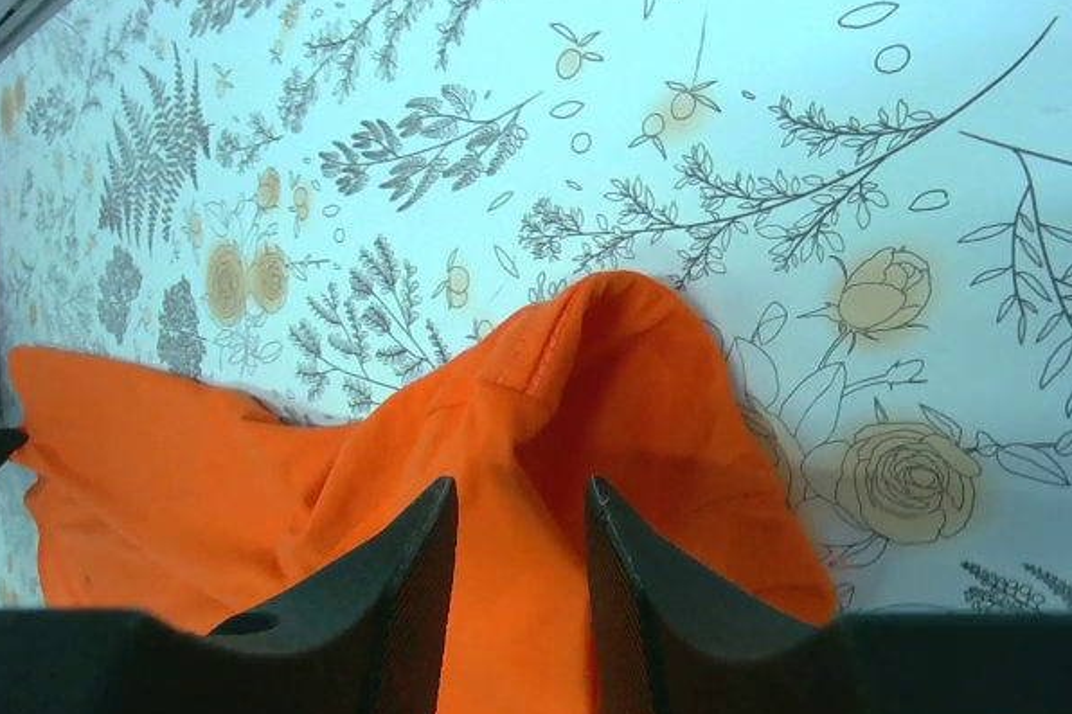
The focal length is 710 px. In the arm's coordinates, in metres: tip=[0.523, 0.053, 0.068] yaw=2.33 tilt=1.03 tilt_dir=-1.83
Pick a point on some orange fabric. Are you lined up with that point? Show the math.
Orange fabric: pixel (184, 508)
Going straight down, the gripper lands at: (628, 468)
Gap right in the image ≈ -0.279 m
Gap up in the image ≈ -0.051 m
Image right, in the arm's axes = (cos(yaw), sin(yaw)) = (cos(2.33), sin(2.33)) = (-0.688, 0.725)
Image up, in the arm's axes = (-sin(yaw), cos(yaw)) = (-0.725, -0.688)
Move = gap right × image right + gap up × image up = -0.279 × (-0.688, 0.725) + (-0.051) × (-0.725, -0.688) = (0.229, -0.167) m
Goal = tip + move = (0.523, 0.053) + (0.229, -0.167) = (0.752, -0.114) m
Length of the move = √(0.229² + (-0.167)²) = 0.283 m
Lined up (within 0.02 m)? 0.283 ≥ 0.02, so no
